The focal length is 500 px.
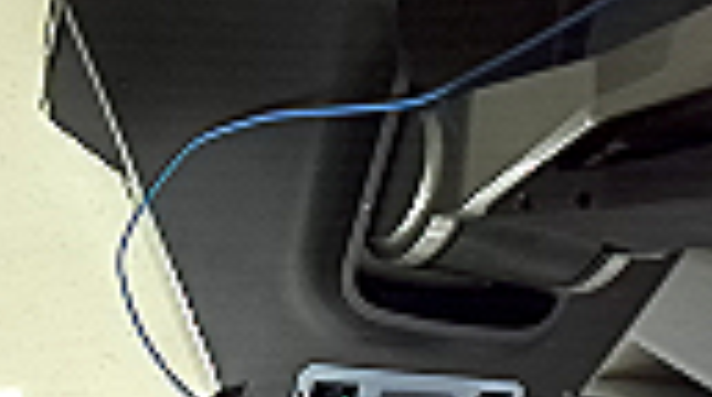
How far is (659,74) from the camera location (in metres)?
0.201

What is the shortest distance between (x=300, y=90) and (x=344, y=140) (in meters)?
0.048

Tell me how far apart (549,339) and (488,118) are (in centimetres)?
28.3

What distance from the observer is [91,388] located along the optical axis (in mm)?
673

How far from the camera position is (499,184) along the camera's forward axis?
28.2 cm

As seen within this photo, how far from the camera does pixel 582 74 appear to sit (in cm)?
23.7

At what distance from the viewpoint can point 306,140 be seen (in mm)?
359

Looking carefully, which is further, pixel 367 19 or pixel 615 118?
pixel 367 19

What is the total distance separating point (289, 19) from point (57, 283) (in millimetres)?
508

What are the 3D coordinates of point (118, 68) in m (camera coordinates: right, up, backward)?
(-0.156, 0.085, -0.317)

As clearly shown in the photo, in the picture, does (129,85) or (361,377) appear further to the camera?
(361,377)

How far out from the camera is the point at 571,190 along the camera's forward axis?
0.233 metres

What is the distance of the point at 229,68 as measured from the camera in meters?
0.341

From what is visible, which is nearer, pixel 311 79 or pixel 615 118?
pixel 615 118

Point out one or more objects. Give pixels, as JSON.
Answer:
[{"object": "blue cable", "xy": [273, 118]}]

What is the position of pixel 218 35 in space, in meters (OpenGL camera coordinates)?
(-0.095, 0.112, -0.338)

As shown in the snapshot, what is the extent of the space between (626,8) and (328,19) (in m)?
0.302

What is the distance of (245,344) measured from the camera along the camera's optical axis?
363 mm
